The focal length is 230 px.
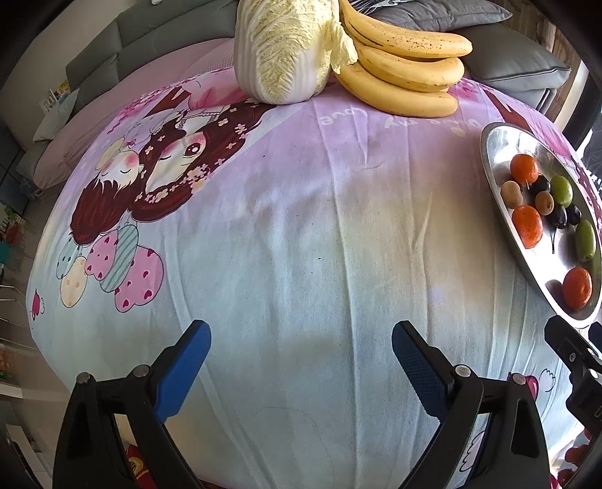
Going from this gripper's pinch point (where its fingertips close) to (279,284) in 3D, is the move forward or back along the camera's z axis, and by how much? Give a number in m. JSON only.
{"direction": "forward", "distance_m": 0.021}

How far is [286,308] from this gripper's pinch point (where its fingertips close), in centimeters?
1.8

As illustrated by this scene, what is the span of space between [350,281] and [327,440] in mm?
105

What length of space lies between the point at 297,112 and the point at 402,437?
30.4 centimetres

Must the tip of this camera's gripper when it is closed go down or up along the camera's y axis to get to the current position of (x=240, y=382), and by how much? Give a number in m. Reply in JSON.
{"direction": "down", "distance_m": 0.045}

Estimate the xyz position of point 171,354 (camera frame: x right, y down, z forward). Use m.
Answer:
(-0.052, 0.039, 0.077)

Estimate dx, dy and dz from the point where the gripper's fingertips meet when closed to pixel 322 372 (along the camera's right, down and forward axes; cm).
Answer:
(1.4, 3.4, -0.3)

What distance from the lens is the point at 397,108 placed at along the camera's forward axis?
0.200 metres

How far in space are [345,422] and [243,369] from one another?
7.3cm

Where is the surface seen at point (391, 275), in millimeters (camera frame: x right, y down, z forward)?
(60, 11, 145)

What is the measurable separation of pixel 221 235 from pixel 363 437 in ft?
0.577

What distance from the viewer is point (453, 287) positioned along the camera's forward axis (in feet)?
0.440

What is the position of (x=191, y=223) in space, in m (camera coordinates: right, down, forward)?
(-0.094, -0.030, 0.182)

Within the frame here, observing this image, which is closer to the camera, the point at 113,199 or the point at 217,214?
the point at 217,214

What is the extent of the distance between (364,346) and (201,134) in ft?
0.894

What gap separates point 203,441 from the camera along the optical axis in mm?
113

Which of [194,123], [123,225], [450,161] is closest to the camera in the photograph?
[450,161]

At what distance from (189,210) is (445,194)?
0.225 metres

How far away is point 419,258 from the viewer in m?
0.146

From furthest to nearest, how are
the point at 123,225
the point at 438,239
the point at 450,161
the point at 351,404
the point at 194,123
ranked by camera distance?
1. the point at 194,123
2. the point at 123,225
3. the point at 450,161
4. the point at 438,239
5. the point at 351,404

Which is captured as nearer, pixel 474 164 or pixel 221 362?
pixel 221 362

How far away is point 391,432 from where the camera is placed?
10.4 cm

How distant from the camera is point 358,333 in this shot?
0.437ft

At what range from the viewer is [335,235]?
0.528ft

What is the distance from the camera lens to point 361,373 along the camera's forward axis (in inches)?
4.86

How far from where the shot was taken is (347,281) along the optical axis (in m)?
0.147

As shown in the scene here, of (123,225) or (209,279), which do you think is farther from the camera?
(123,225)
